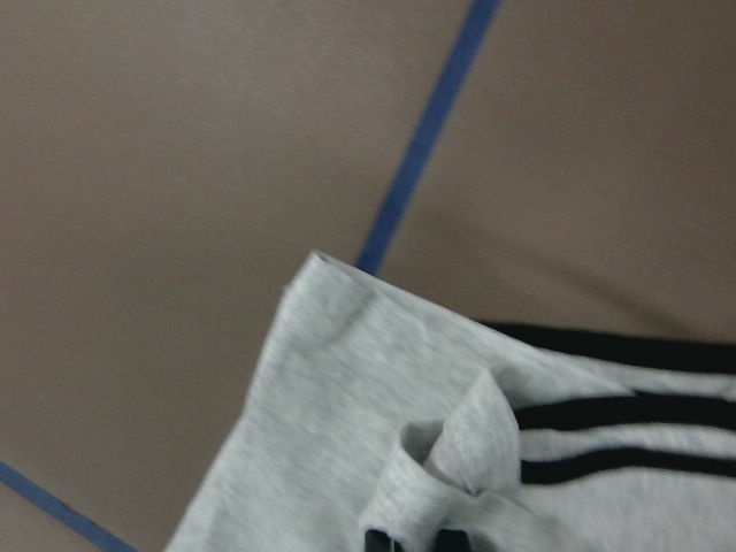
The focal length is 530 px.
Any idea how far the spot at pixel 340,481 is from the spot at pixel 5,398? Answer in cm. Tell me briefly.
Just about 17.9 centimetres.
what is distance of the spot at pixel 340,481 to the camera
Answer in cm. Tell me briefly.
Around 22.0 centimetres.
Determine whether the spot at pixel 369,223 is positioned farther from the camera than the spot at pixel 449,426. Return a boolean.
True
From where this photo was taken, how far away is the spot at pixel 511,322? Answer in cm. Tell me briefly.
Depth: 20.8 centimetres.
What is the depth value of the spot at pixel 5,398? Answer in cm. Answer in a sentence.
It's about 26.7 centimetres away.
